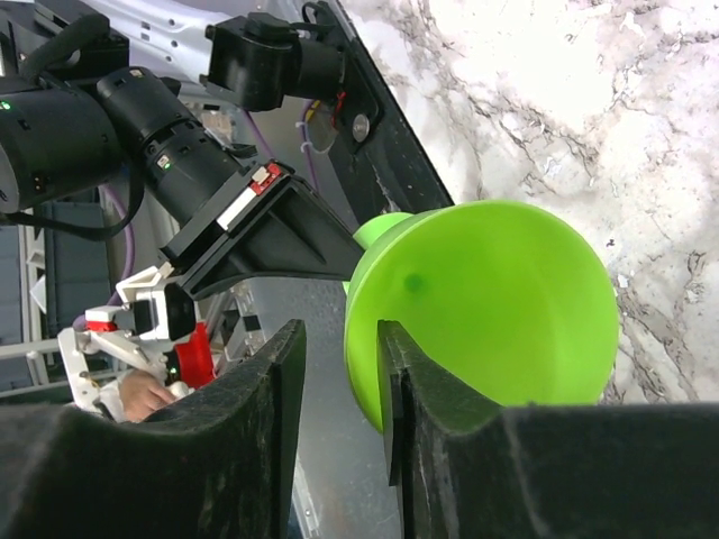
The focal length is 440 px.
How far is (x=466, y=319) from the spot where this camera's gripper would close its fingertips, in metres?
0.06

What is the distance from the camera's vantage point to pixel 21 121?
0.22 metres

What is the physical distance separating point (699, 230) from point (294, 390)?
243 millimetres

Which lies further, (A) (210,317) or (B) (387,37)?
(A) (210,317)

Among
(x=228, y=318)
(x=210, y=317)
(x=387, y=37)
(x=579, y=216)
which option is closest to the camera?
(x=579, y=216)

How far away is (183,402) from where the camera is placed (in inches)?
3.19

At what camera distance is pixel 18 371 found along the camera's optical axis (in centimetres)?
177.0

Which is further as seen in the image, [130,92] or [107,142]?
[130,92]

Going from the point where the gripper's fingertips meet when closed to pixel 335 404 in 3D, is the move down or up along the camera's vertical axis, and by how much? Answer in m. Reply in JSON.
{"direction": "down", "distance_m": 0.162}

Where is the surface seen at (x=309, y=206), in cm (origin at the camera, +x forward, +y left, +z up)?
(27.5, 3.2, 4.1)

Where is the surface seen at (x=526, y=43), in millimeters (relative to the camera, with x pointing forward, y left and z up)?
(315, -118, 164)

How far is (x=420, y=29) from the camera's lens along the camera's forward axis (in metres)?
0.40

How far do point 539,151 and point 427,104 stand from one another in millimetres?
130

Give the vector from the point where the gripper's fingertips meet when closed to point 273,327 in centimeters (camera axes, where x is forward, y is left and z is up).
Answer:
(60.6, 14.3, -7.7)

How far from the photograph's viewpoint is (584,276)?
0.14 metres

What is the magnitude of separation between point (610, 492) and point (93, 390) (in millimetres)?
1174

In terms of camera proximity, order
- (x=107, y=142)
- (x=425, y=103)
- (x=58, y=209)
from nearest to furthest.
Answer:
(x=107, y=142) < (x=425, y=103) < (x=58, y=209)

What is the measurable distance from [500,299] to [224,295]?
80.1cm

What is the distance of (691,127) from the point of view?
0.24 m

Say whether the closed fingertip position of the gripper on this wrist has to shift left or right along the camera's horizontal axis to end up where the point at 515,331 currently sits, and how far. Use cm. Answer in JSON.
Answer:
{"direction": "right", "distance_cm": 6.6}

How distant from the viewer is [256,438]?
0.237 ft

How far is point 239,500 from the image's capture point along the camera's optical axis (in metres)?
0.06

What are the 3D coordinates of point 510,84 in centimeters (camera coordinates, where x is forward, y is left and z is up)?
(33.0, -11.2, 14.0)

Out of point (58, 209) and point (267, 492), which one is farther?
point (58, 209)

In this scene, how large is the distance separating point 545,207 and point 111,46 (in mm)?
312

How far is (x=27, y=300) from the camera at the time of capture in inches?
67.50
